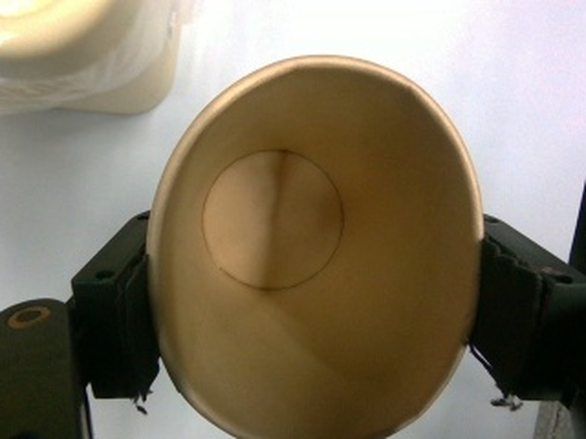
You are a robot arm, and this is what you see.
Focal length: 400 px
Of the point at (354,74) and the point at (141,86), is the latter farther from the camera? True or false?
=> True.
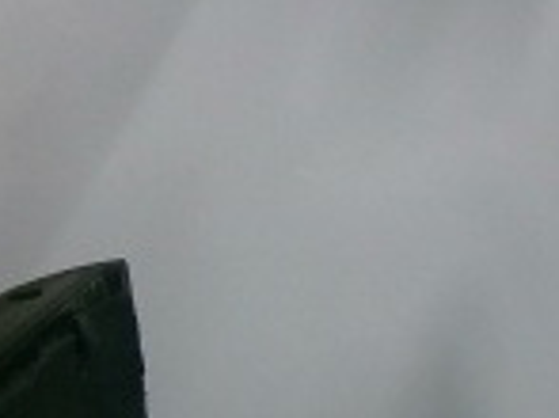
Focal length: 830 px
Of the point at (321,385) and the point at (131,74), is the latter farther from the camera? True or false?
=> True.
